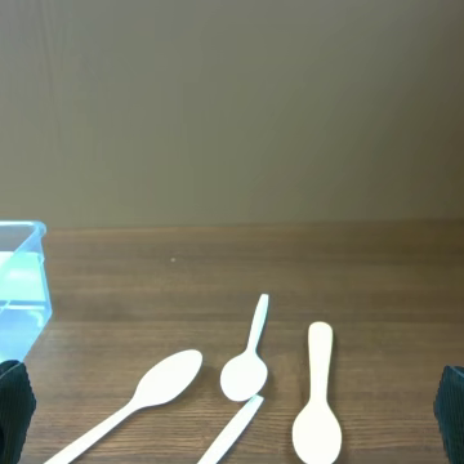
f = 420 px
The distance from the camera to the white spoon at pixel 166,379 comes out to 345 millimeters.
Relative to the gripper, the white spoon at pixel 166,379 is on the left.
